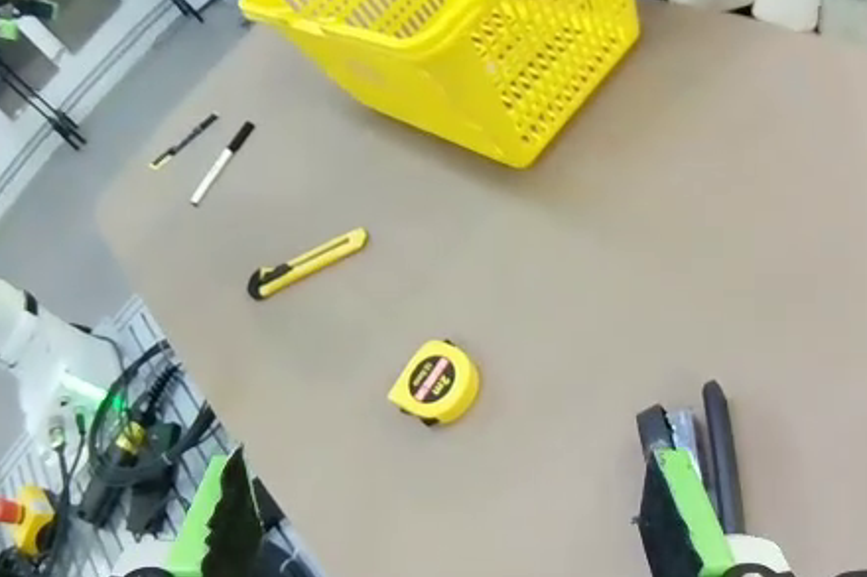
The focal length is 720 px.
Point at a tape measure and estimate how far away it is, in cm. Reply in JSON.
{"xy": [436, 388], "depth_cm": 51.7}
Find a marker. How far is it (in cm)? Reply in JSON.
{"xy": [245, 132], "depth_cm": 92.7}
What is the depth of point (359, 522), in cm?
50.6
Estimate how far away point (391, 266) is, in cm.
64.6
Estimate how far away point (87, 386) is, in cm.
94.5
